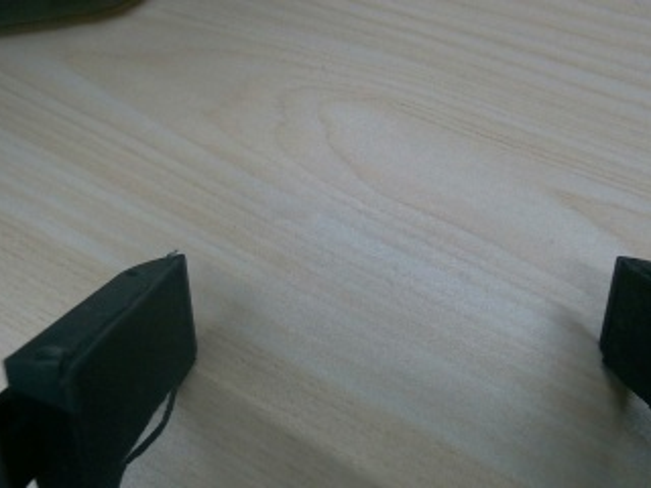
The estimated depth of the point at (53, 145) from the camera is 132 millimeters.
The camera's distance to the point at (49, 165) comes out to 129 millimeters.
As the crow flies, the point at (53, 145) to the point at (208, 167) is 47 millimeters.
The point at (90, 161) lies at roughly 128 millimeters from the camera.
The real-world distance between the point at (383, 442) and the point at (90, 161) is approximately 108 millimeters.
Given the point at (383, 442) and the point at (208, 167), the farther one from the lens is the point at (208, 167).
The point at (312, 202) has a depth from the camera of 117 millimeters.
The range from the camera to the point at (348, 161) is 122 millimeters.
